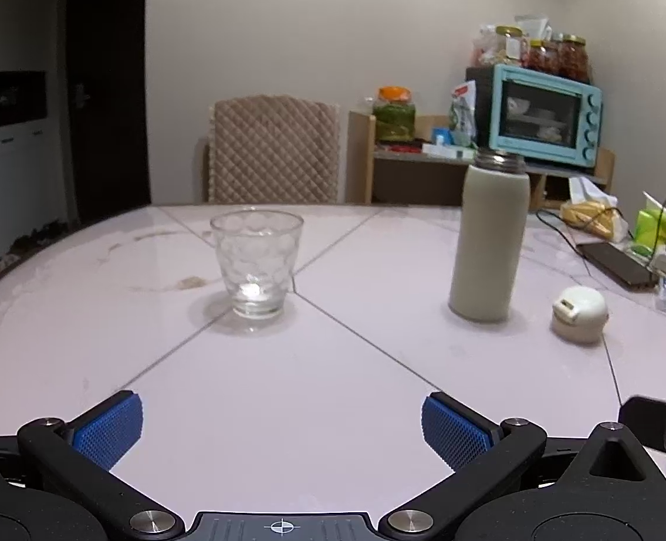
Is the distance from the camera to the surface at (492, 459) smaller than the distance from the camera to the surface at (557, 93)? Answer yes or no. yes
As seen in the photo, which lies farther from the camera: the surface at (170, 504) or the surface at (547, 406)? surface at (547, 406)
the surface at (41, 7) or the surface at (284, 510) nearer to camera surface at (284, 510)
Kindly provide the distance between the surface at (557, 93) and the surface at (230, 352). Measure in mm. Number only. 1379
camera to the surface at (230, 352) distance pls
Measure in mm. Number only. 348
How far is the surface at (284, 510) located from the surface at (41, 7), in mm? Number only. 3302
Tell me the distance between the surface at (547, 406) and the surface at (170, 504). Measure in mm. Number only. 274
